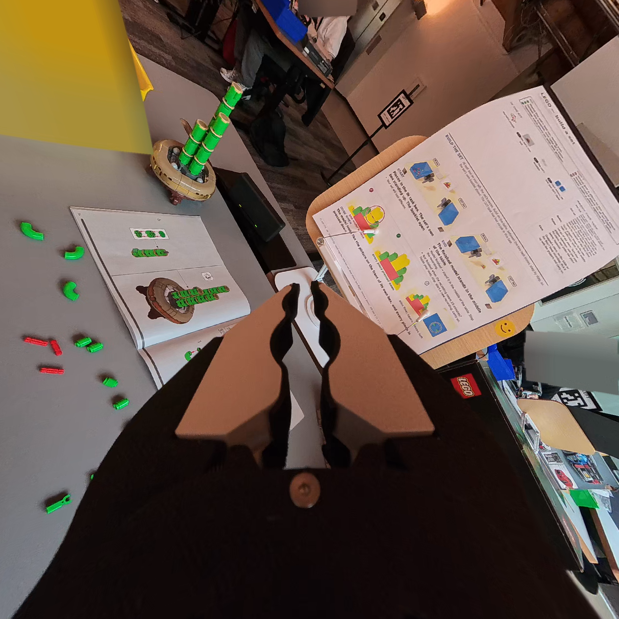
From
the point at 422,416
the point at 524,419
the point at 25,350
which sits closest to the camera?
the point at 422,416

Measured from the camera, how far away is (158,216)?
15.63 inches

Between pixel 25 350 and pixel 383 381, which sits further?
pixel 25 350

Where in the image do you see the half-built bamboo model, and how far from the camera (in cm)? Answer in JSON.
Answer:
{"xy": [191, 161], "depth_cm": 41.2}

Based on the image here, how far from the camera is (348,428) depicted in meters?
0.069

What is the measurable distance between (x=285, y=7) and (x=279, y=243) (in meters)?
1.903

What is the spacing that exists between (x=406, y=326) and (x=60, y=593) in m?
0.419

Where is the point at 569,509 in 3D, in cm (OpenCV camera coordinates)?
(147.6, 113.7, 147.6)

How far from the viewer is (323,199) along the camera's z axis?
44.4 centimetres

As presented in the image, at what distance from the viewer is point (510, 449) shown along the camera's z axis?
0.270 metres

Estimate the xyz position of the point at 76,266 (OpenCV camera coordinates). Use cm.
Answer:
(-26.3, -4.9, 29.3)

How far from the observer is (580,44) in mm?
3815

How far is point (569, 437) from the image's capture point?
1410 mm

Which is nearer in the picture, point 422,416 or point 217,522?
point 217,522

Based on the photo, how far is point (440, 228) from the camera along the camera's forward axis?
0.393 m

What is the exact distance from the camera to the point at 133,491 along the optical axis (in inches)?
2.11

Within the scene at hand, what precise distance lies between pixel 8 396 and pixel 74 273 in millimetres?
134

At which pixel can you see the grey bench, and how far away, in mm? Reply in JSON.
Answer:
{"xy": [40, 418], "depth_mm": 223}

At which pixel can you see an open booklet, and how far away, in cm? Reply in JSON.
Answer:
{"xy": [161, 268], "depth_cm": 36.2}

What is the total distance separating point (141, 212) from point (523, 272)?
553mm
